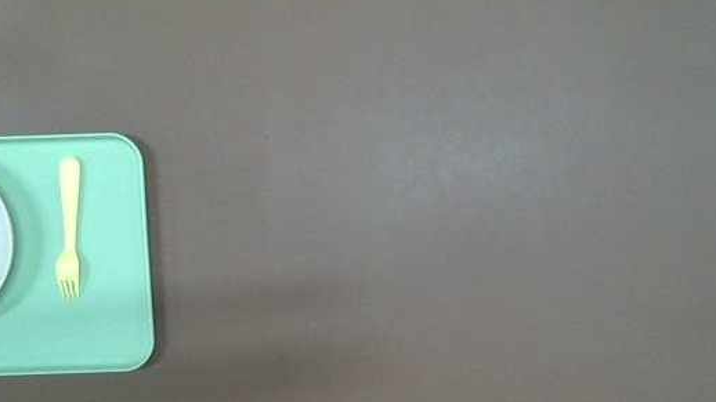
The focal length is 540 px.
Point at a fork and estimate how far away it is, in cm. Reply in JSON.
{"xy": [67, 227], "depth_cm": 59.3}
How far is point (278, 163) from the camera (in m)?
0.595
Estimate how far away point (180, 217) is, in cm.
59.9
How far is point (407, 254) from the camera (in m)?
0.604
